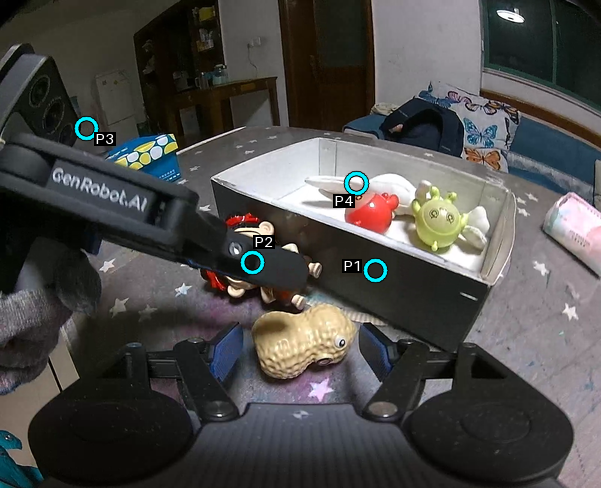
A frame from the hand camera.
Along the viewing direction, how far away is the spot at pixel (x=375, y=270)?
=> About 193 mm
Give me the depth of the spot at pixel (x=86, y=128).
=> About 3014 mm
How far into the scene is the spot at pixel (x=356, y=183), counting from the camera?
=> About 322 mm
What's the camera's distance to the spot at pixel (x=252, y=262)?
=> About 117 mm
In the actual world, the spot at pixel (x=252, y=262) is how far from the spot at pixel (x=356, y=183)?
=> About 242 mm
